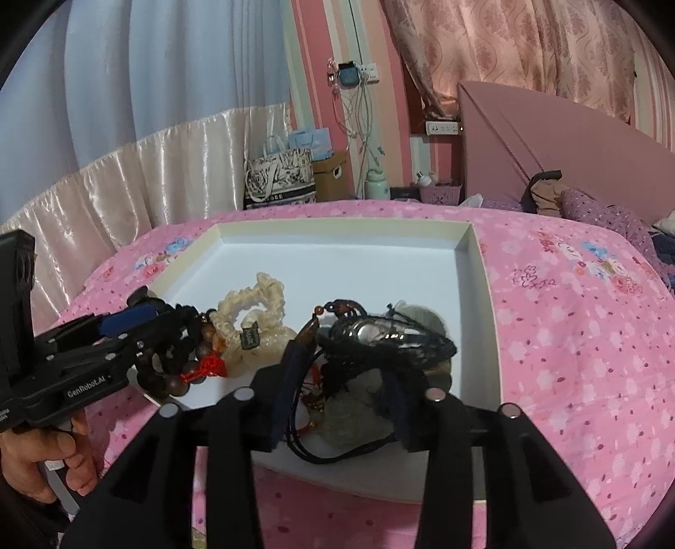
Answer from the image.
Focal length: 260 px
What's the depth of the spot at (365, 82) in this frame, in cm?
89.6 centimeters
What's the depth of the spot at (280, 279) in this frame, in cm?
26.3 centimeters
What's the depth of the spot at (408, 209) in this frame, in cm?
32.2 centimeters
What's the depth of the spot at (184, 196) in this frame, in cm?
63.0 centimeters
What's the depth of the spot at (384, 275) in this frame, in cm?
24.2 centimeters
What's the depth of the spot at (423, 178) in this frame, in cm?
106.0 centimeters
